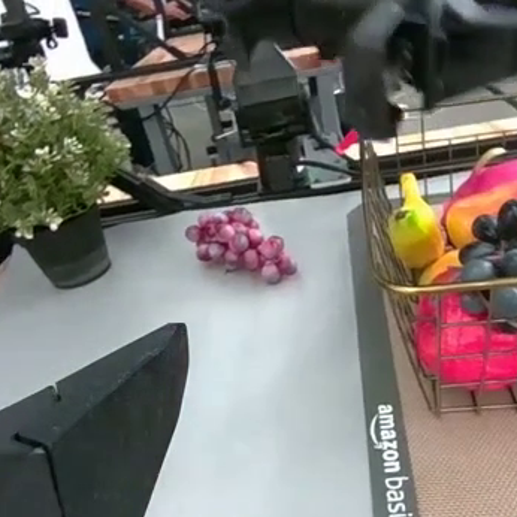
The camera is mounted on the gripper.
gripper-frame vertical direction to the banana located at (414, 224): Down
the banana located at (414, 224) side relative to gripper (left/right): Right
